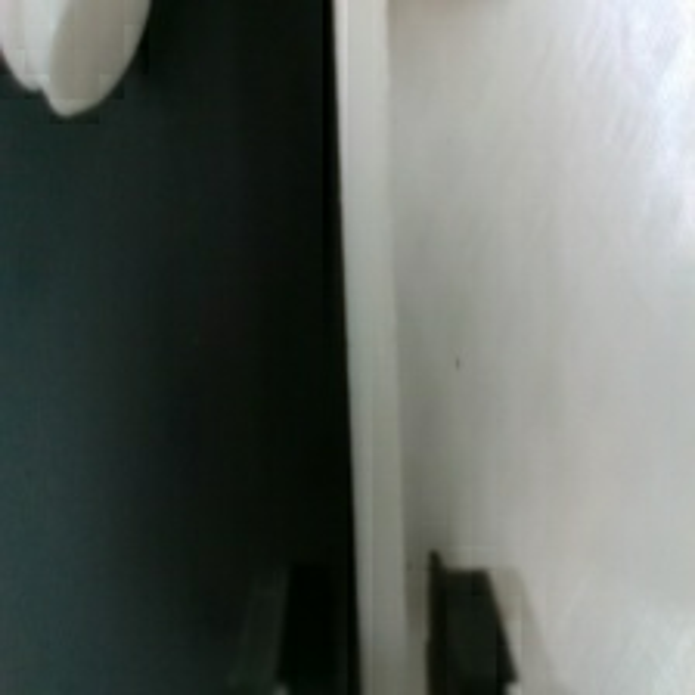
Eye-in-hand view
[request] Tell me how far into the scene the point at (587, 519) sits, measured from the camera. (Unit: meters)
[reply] about 0.095m
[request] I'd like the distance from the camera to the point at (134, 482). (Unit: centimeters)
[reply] about 10.9cm
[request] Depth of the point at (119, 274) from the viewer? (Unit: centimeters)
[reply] about 10.7cm
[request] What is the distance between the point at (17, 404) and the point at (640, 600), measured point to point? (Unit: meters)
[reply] about 0.133m
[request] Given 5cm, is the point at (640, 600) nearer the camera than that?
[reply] no
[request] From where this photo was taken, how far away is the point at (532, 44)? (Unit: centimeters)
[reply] about 9.1cm
